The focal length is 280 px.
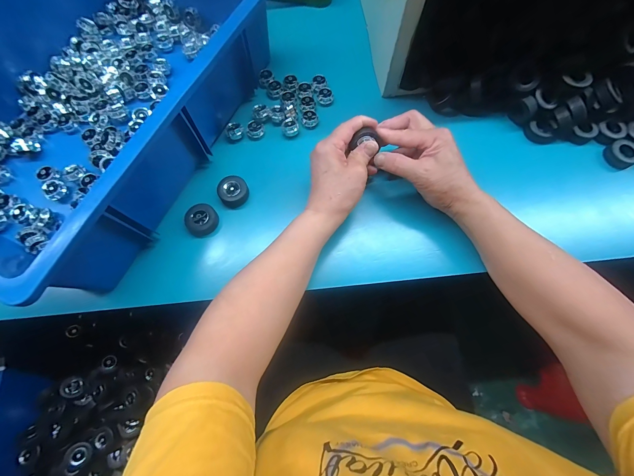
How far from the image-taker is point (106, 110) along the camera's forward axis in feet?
1.269

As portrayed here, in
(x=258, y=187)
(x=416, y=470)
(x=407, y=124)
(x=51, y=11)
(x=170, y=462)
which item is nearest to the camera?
(x=170, y=462)

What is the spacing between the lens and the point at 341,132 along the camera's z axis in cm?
30.5

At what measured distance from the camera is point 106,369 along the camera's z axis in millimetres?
475

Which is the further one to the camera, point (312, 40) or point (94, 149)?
point (312, 40)

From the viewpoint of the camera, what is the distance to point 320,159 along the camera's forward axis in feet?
0.972

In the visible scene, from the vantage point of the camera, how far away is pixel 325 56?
0.450 m

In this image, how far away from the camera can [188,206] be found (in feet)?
1.145

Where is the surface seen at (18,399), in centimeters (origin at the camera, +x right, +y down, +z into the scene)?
(-49.2, 26.7, 45.8)

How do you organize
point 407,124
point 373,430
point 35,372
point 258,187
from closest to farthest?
point 373,430, point 407,124, point 258,187, point 35,372

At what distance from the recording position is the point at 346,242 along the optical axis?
344 mm

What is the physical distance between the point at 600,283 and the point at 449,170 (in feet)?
0.589

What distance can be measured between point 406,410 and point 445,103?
1.345 feet

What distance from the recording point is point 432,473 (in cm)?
21.2

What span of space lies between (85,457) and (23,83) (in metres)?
0.584

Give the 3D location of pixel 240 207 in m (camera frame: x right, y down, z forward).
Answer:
(-0.101, -0.040, 0.367)

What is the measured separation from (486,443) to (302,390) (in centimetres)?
25.4

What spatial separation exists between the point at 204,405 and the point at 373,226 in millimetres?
254

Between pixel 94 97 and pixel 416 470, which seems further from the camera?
pixel 94 97

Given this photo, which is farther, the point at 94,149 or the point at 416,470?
the point at 94,149

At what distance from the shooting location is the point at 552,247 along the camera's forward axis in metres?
0.283

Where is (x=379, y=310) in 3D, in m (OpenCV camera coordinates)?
(0.126, 0.146, 0.562)

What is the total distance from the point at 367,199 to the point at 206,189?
211 millimetres
